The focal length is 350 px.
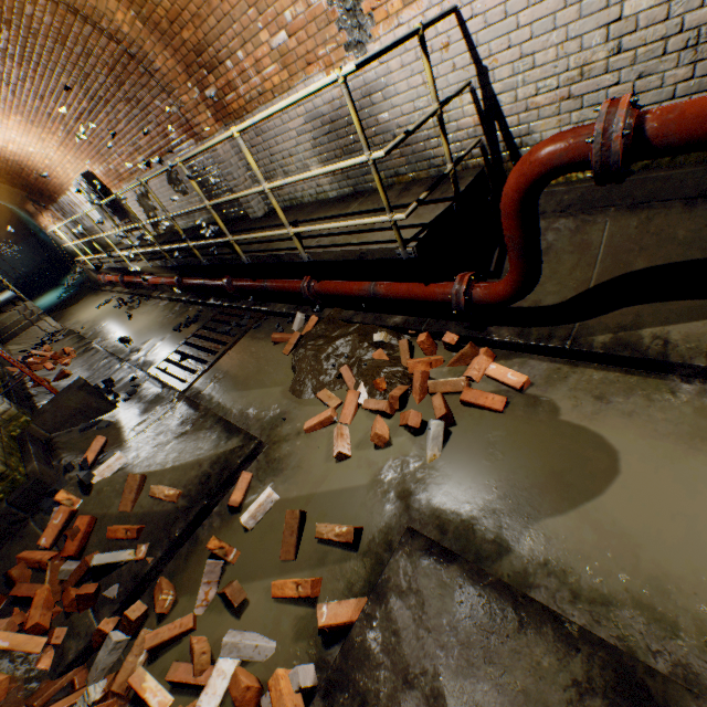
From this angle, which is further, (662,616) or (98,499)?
(98,499)

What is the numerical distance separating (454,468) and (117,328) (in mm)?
8592

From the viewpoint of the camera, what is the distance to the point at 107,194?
9305 millimetres

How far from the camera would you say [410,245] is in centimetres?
288

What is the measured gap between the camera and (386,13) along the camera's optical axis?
3020 millimetres

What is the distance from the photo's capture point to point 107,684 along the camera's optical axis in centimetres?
228

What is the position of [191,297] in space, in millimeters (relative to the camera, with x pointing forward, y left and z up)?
(7191, 3292, 1135)

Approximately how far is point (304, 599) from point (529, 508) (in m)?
1.48

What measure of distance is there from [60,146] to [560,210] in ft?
36.4

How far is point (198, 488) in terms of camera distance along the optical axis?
3098 mm

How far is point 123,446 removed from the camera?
3.88 metres

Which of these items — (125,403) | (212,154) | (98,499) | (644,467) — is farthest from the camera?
(212,154)

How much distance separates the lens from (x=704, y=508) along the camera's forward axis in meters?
1.74

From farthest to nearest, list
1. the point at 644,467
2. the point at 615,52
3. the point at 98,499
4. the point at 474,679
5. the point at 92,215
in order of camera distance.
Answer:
1. the point at 92,215
2. the point at 98,499
3. the point at 615,52
4. the point at 644,467
5. the point at 474,679

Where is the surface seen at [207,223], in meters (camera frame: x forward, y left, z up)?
(7.59, 3.14, 2.79)

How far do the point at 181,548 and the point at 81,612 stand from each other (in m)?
0.77

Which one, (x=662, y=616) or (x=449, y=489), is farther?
(x=449, y=489)

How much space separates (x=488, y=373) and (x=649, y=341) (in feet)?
3.39

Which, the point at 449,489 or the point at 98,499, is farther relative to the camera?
the point at 98,499

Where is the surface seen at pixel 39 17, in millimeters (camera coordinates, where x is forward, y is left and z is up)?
(4645, 4129, 4420)

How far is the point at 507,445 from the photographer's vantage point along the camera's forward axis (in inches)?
93.7

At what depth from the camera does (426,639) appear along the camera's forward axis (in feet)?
5.57

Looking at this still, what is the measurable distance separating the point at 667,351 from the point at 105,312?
11.8m
